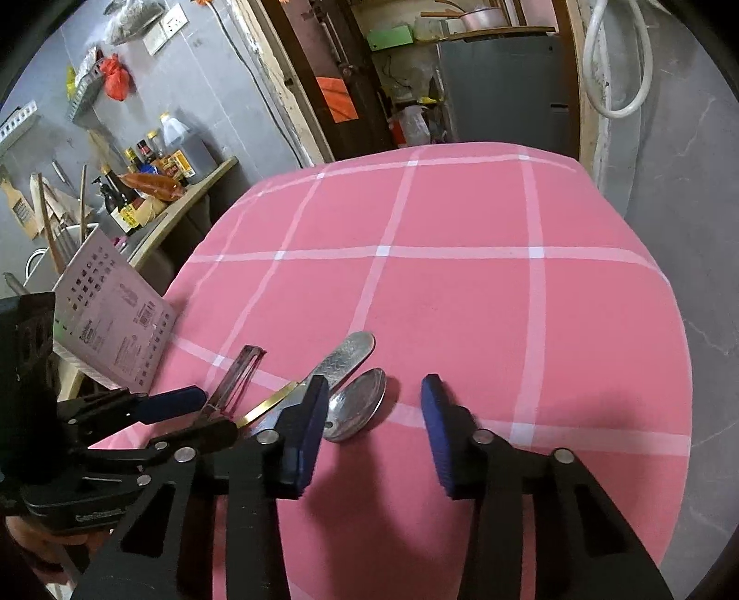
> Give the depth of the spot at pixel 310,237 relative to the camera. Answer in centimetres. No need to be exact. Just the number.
23
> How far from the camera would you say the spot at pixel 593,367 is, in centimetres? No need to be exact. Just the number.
9
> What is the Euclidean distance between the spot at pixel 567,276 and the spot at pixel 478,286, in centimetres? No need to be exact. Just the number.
5
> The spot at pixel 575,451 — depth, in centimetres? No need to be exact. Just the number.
8
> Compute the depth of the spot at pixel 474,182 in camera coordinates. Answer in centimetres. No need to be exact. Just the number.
19
